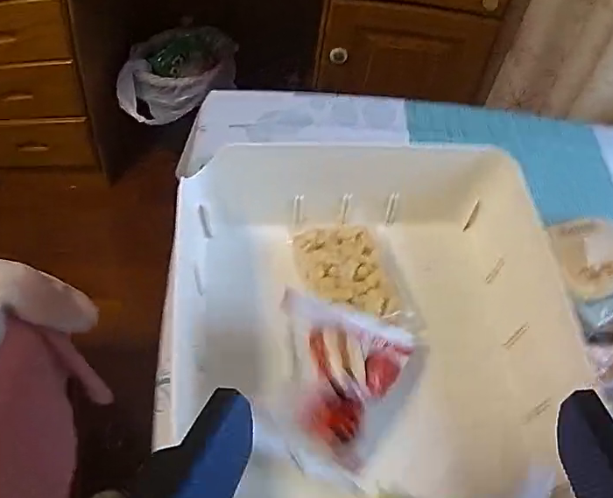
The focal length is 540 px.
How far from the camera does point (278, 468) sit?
0.329m

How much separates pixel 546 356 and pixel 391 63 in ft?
2.647

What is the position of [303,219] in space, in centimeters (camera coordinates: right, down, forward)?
(-0.3, -2.4, 43.3)

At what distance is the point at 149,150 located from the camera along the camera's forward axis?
4.383 feet

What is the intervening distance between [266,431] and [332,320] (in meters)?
0.087

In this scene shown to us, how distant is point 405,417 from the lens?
354 mm

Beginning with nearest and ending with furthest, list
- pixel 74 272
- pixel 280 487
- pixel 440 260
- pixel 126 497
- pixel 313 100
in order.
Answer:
1. pixel 126 497
2. pixel 280 487
3. pixel 440 260
4. pixel 313 100
5. pixel 74 272

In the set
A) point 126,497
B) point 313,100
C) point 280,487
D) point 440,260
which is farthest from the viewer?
point 313,100

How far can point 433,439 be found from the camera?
345 mm

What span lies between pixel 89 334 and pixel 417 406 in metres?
0.871

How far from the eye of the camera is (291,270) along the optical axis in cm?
41.6

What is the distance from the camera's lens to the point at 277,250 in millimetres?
426

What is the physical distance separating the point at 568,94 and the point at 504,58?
35.9cm

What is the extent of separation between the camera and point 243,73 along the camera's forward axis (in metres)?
1.385

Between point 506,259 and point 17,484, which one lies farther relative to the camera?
point 17,484

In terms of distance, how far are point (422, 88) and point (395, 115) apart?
572 millimetres

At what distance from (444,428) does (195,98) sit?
1.080 meters

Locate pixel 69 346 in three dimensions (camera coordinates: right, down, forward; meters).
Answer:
(-0.302, 0.118, 0.626)

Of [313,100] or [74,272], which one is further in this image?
[74,272]

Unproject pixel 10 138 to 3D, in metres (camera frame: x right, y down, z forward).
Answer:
(-0.723, -0.262, 1.144)

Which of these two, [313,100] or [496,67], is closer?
[313,100]

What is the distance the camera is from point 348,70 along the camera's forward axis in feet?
3.366

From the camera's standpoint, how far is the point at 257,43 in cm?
134.4
